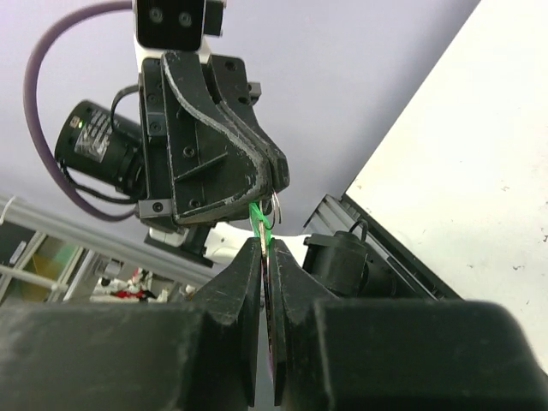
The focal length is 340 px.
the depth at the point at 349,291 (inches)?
16.1 inches.

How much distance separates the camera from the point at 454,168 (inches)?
19.5 inches.

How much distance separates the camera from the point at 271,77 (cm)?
62.5 centimetres.

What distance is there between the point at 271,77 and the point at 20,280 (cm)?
269.8 centimetres.

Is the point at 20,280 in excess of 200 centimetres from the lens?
Yes.

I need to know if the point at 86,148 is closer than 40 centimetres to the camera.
Yes.

